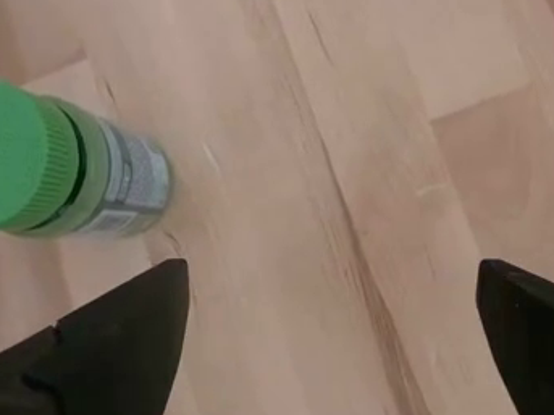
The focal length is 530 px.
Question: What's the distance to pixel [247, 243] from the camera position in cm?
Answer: 23.4

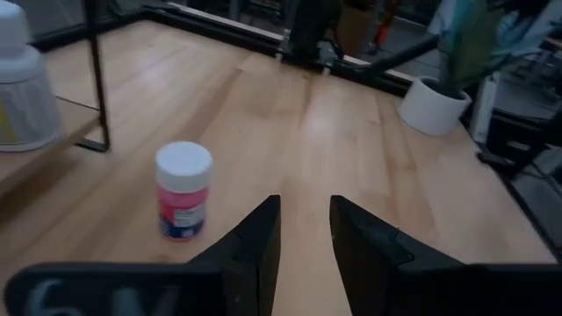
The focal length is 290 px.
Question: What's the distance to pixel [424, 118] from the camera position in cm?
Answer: 51.3

